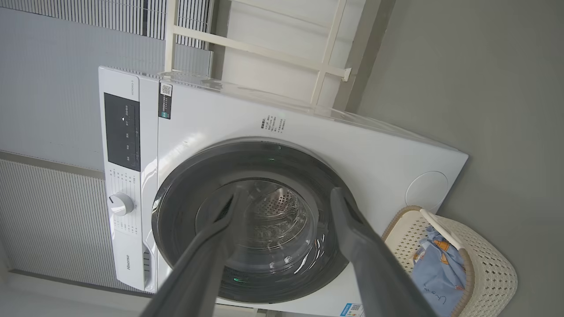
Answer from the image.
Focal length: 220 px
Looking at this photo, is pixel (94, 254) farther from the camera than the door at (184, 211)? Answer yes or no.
yes
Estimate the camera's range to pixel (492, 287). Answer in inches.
roughly 12.8 in
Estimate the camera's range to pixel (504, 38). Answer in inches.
roughly 17.6 in
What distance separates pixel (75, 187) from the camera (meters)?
roughly 1.337 m
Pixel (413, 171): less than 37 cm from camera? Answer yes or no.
no
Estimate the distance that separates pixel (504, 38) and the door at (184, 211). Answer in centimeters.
roughly 79.9 cm
